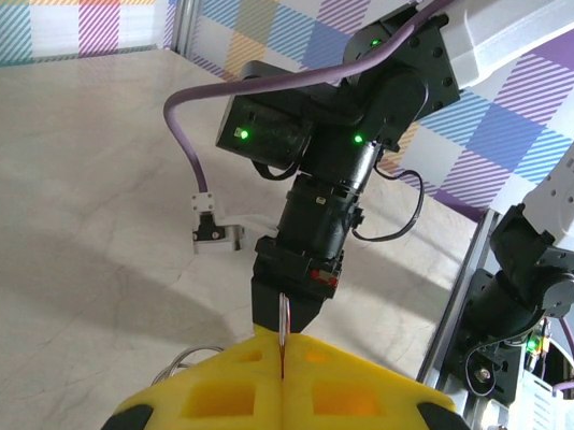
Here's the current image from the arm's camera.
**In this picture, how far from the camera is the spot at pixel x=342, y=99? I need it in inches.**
around 11.7 in

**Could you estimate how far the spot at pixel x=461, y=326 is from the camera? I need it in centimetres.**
around 47.5 cm

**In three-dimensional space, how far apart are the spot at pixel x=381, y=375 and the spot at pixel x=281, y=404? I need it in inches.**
around 0.7 in

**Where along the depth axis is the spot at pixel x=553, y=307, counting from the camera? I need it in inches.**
around 16.2 in

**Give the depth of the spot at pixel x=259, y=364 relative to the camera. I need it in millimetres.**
around 77 mm

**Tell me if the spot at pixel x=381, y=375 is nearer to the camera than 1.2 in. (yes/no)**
no

